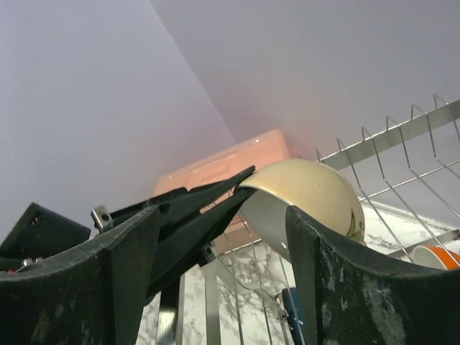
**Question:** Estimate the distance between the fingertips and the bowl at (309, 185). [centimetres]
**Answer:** 8.1 centimetres

